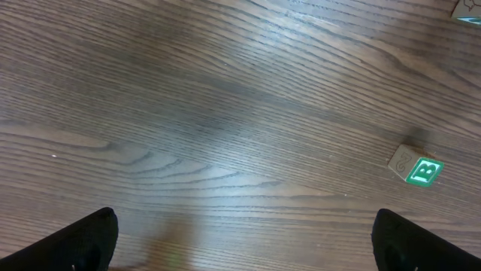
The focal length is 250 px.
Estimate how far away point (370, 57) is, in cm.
22.1
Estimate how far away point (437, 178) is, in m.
0.283
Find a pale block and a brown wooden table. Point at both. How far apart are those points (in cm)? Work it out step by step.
Pale block: at (415, 165), depth ≈ 23.7 cm
Brown wooden table: at (226, 113), depth ≈ 23.6 cm
Offset across the image ≈ 19.2 cm
Depth offset = 23.7 - 23.6 = 0.1 cm
Total distance = √(offset across the image² + depth offset²) = √(19.2² + 0.1²) = 19.2 cm
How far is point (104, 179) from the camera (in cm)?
25.9
